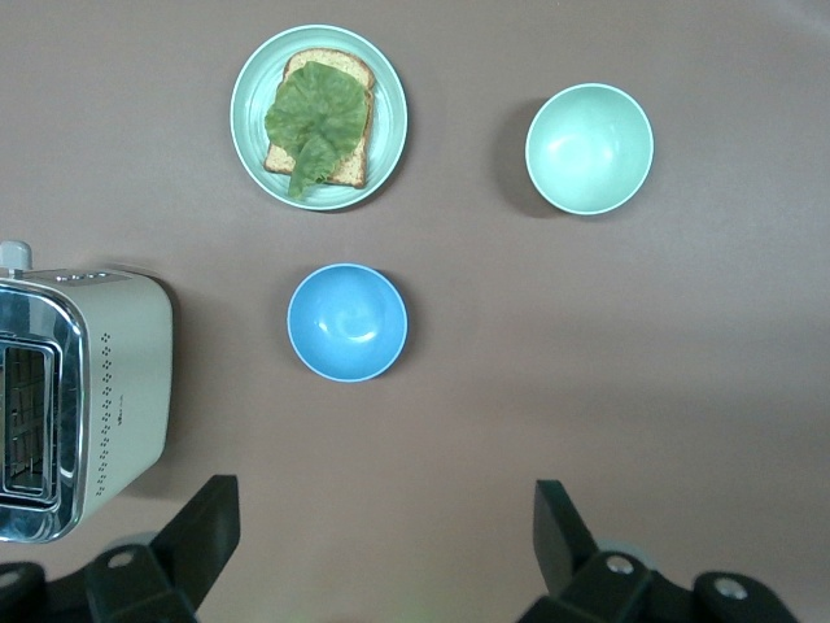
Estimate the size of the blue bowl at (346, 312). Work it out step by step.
Physical size ≈ 13.6 cm
Edge pixels: (346, 264), (346, 382)
Size in pixels = 382 − 264 = 118 px
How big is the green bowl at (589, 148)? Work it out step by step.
Physical size ≈ 13.5 cm
Edge pixels: (543, 195), (636, 102)
Size in pixels = √((636 − 543)² + (195 − 102)²) = 132 px
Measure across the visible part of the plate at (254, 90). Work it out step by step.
Physical size ≈ 19.8 cm
Edge pixels: (231, 117), (407, 117)
Size in pixels = 407 − 231 = 176 px
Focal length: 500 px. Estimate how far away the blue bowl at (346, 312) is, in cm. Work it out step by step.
Depth = focal length × physical size / size in pixels = 500 × 13.6 / 118 = 57.6 cm
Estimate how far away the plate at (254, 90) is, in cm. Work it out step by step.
Depth = focal length × physical size / size in pixels = 500 × 19.8 / 176 = 56.2 cm
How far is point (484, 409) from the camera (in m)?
0.630
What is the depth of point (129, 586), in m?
0.096
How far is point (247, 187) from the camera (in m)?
0.596
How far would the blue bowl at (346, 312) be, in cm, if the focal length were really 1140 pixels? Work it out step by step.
Depth = focal length × physical size / size in pixels = 1140 × 13.6 / 118 = 131.4 cm
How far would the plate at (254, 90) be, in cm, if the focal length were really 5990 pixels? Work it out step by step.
Depth = focal length × physical size / size in pixels = 5990 × 19.8 / 176 = 673.9 cm
